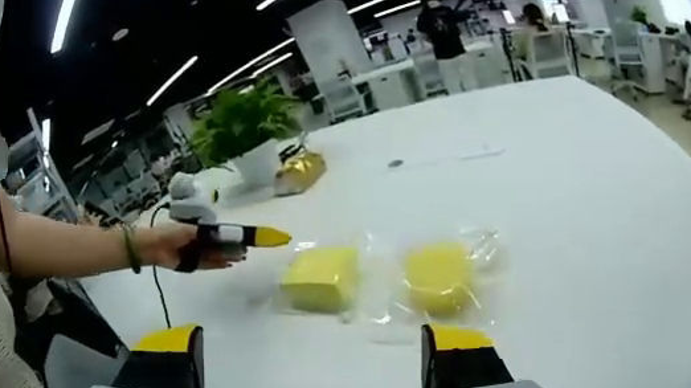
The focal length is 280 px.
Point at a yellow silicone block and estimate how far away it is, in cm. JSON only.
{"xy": [319, 282], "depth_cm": 32.3}
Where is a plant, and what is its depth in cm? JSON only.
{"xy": [244, 121], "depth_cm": 78.8}
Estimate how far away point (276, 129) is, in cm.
82.0
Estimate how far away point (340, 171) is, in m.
0.733
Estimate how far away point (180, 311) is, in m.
0.465
